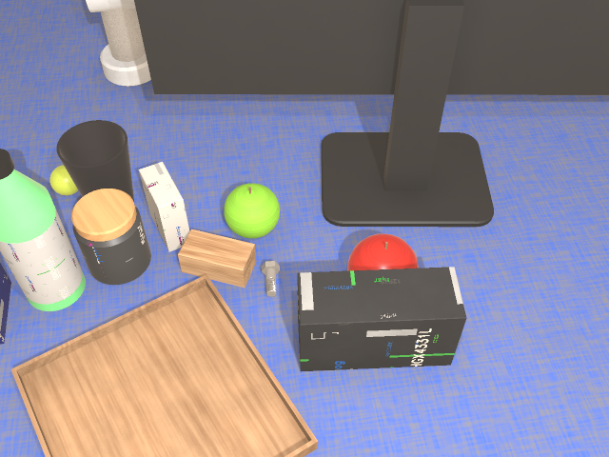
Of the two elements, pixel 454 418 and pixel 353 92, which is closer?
pixel 454 418

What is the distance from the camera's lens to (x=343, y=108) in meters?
1.003

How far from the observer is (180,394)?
704 mm

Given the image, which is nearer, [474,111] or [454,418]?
[454,418]

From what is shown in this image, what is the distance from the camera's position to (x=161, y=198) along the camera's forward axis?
77.4 centimetres

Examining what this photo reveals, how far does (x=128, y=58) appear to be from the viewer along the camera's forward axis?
3.329ft

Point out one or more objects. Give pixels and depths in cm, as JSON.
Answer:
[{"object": "jar", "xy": [111, 236], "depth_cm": 73.1}, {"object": "bolt", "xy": [270, 276], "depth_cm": 78.6}]

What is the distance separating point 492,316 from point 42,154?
25.10 inches

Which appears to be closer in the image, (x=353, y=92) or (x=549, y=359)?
(x=549, y=359)

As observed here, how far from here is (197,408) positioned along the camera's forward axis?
2.276 ft

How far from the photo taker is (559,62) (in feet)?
2.485

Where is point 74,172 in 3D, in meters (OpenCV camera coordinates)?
(-0.269, -0.065, 0.788)

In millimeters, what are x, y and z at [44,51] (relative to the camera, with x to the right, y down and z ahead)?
(-422, -286, 1093)

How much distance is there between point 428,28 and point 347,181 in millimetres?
255

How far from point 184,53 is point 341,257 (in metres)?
0.300

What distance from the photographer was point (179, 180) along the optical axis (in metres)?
0.907

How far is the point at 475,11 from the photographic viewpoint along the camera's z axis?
709mm

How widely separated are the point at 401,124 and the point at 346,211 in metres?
0.134
